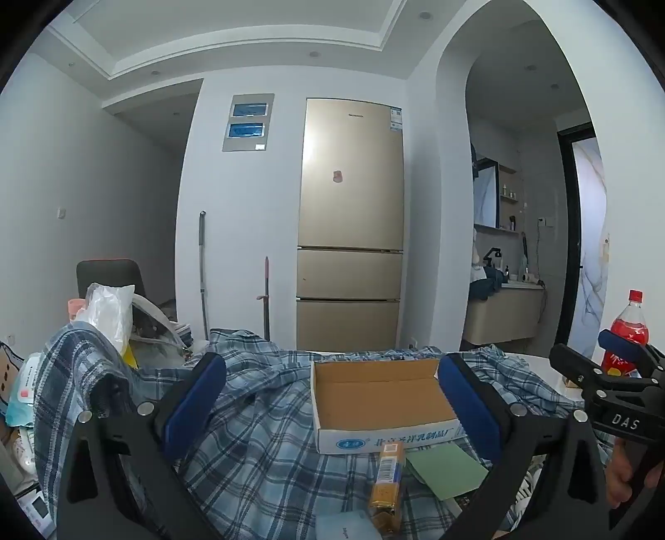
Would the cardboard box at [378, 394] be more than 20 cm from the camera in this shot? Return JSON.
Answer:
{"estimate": true}
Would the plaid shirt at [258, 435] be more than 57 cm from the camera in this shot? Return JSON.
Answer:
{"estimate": false}
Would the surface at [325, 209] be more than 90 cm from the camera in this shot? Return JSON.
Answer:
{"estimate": true}
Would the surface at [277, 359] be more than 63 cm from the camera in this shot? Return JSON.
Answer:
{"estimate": false}
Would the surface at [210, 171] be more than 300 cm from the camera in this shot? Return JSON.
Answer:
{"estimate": false}
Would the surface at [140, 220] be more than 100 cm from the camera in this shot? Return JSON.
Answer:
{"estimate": true}
